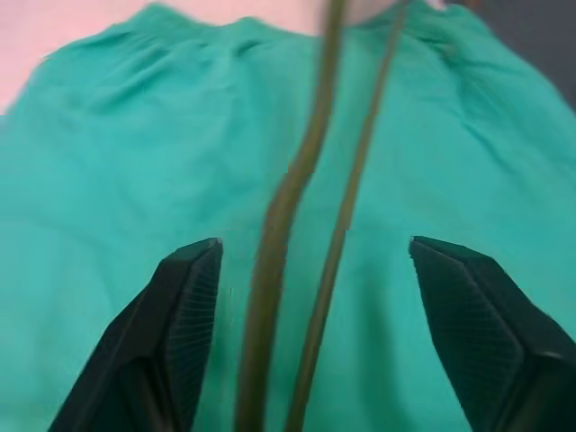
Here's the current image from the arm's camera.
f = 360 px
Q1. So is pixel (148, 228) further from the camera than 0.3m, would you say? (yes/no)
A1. No

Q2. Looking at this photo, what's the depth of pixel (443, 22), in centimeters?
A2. 22.0cm

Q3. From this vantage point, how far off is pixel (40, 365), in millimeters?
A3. 138mm

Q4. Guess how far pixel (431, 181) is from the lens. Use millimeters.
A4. 170mm

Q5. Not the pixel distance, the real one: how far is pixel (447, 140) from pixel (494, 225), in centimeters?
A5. 5.1cm

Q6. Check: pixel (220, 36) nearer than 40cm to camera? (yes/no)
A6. Yes

